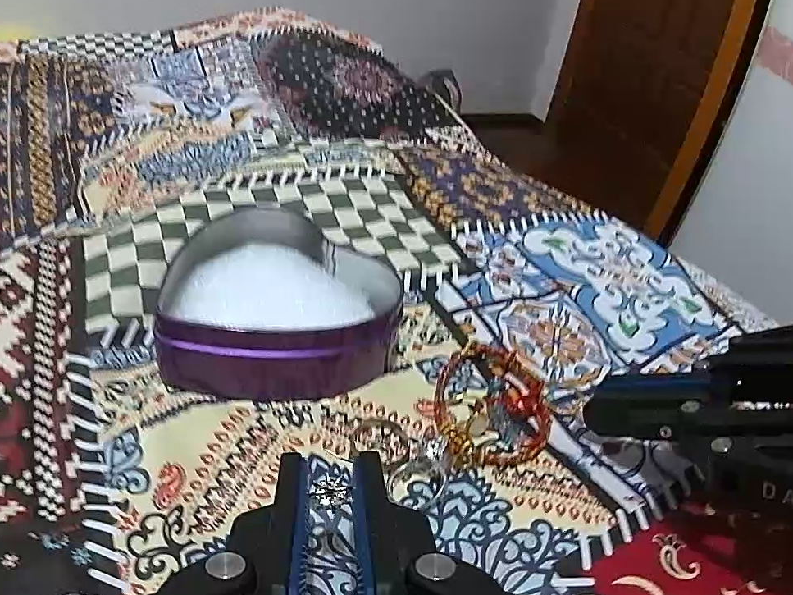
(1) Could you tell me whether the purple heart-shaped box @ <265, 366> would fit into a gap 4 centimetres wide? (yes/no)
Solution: no
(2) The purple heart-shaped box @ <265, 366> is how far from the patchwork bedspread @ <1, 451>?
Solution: around 11.7 centimetres
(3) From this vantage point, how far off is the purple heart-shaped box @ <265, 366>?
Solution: around 18.2 centimetres
